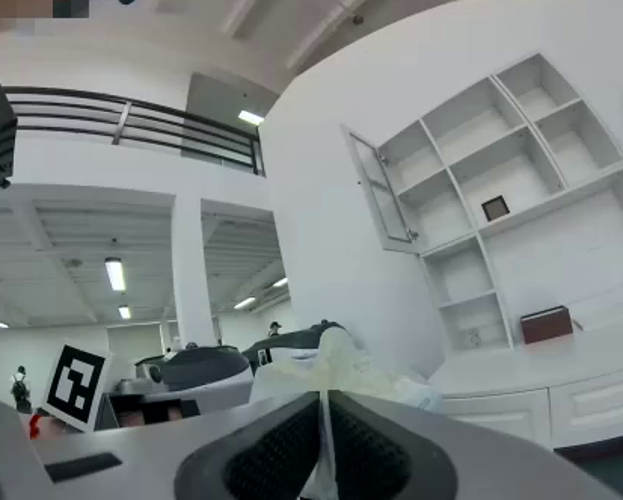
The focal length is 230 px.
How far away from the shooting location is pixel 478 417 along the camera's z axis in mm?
417

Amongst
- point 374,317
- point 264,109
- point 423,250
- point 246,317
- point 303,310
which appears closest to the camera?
point 423,250

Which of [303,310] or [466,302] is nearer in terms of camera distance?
[466,302]

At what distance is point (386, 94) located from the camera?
1463 millimetres

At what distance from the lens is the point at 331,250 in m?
1.75

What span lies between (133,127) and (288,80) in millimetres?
2677

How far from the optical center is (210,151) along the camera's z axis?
2542mm

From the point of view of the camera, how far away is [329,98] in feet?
6.28

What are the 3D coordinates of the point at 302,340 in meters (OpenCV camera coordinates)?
(-0.052, 0.486, 1.160)

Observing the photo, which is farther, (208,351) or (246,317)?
(246,317)

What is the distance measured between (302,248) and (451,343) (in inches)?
55.80

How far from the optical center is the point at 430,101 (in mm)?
1219

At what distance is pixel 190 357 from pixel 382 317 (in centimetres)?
111.2

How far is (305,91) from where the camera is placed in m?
2.21

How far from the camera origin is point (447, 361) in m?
0.81

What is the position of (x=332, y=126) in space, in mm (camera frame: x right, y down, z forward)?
(171, -1065, 1855)

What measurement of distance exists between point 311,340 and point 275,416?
3.794 feet

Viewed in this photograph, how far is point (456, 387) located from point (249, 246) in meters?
3.28

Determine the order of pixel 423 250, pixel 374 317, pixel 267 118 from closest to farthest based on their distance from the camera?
pixel 423 250 < pixel 374 317 < pixel 267 118

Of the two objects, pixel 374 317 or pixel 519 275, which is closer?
pixel 519 275

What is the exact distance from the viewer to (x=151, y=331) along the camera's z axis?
500.8 cm

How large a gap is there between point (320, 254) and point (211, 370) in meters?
1.27

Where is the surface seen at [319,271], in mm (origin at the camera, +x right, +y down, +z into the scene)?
(61, 170, 1836)
